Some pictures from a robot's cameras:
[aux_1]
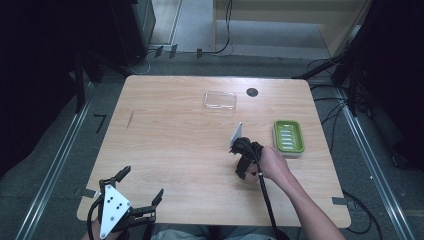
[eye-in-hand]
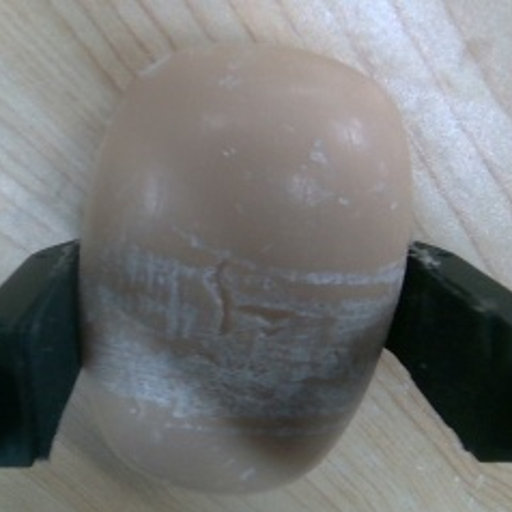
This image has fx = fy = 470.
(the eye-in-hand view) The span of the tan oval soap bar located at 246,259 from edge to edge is 5.5 cm.
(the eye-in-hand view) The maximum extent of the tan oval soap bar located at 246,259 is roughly 7.8 cm.
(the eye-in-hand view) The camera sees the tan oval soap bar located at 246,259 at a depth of 7.0 cm.
